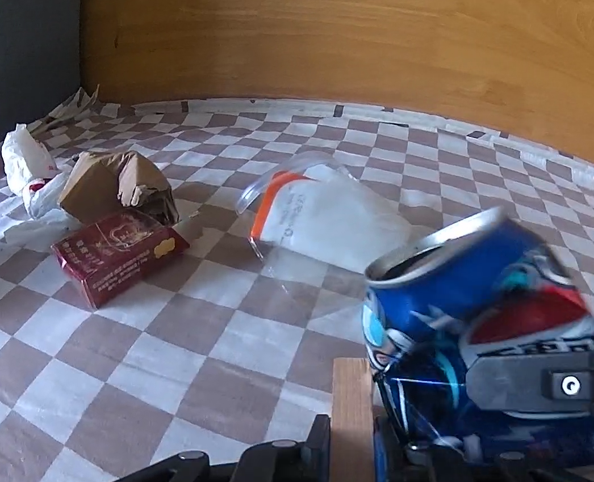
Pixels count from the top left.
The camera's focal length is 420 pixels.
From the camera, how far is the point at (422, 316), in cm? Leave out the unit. 11.8
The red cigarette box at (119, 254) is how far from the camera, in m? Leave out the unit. 0.237
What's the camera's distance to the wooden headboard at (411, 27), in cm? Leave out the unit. 51.1
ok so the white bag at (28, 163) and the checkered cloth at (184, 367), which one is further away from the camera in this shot white bag
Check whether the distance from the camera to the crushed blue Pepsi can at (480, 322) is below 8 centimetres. no
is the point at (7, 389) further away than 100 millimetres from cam yes
